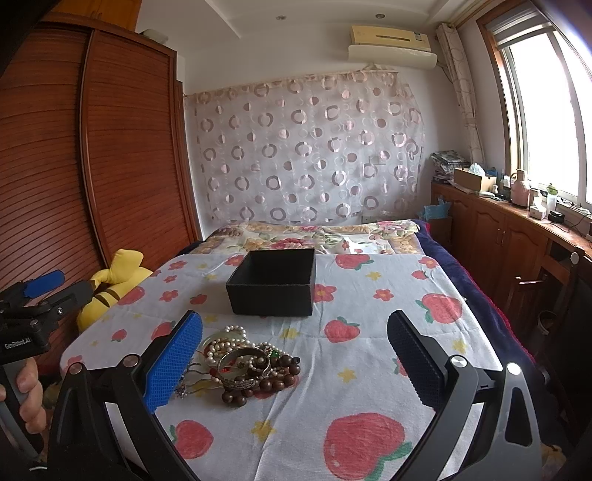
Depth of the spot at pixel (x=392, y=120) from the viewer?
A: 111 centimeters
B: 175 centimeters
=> B
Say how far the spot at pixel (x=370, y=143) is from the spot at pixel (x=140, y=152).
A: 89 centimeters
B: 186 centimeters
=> B
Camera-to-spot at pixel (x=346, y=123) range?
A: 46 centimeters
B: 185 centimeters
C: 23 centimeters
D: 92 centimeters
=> B
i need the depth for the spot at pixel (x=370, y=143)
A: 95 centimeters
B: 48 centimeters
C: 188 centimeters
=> C
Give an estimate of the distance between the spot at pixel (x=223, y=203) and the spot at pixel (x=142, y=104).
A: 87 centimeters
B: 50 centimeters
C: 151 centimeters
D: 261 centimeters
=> C
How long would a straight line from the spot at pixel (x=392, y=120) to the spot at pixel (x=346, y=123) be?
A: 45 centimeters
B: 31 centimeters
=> A
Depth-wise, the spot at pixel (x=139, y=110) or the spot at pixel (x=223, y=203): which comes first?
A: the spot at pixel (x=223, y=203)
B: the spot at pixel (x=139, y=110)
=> B
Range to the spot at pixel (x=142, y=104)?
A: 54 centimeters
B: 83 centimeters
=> B
